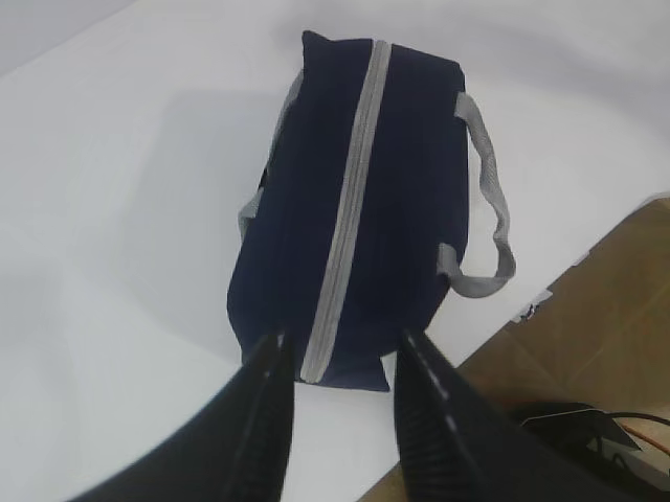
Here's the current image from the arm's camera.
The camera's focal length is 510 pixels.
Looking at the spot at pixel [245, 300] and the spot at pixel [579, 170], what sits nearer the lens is the spot at pixel [245, 300].
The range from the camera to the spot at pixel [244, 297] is 307 mm.
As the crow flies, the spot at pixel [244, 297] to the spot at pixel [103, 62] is 442 mm.
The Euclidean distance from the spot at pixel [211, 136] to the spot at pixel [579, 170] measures 393 mm.
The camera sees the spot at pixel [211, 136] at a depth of 567 mm.
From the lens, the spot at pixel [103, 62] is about 608 mm away.
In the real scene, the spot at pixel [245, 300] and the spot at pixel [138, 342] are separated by 229 mm, point to point.
